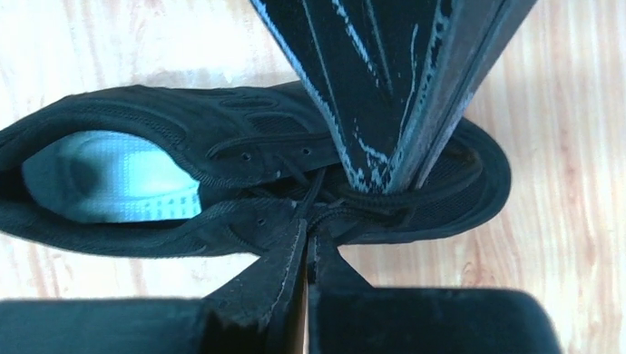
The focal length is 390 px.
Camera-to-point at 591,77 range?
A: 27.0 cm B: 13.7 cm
A

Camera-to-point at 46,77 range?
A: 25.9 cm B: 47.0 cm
A

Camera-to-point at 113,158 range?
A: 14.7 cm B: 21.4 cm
B

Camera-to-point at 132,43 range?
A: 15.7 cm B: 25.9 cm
B

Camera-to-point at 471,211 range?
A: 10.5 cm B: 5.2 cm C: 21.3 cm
C

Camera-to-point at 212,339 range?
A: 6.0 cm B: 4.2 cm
B

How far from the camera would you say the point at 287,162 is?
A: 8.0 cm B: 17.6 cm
B

